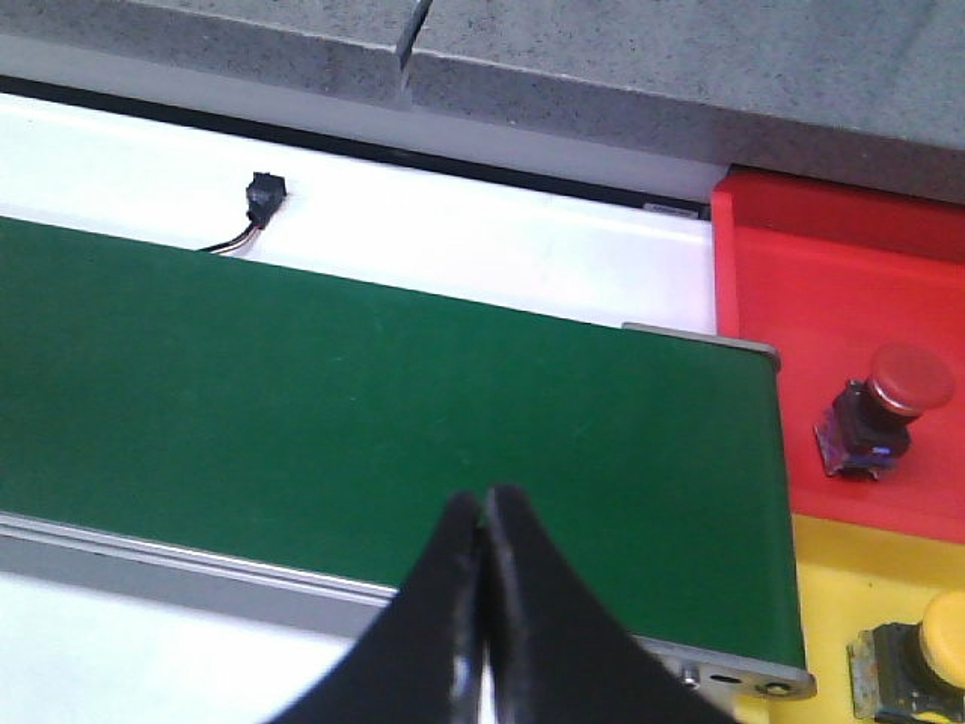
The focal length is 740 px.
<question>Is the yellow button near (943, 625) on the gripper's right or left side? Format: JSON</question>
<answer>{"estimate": "right"}</answer>
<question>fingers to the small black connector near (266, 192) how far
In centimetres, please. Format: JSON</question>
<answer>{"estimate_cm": 42.4}</answer>
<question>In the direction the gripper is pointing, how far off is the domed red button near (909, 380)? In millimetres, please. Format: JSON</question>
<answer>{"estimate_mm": 228}</answer>
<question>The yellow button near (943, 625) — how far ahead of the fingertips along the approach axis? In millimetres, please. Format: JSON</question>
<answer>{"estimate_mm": 132}</answer>
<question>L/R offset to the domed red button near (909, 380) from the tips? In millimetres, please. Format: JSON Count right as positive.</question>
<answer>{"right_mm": 199}</answer>
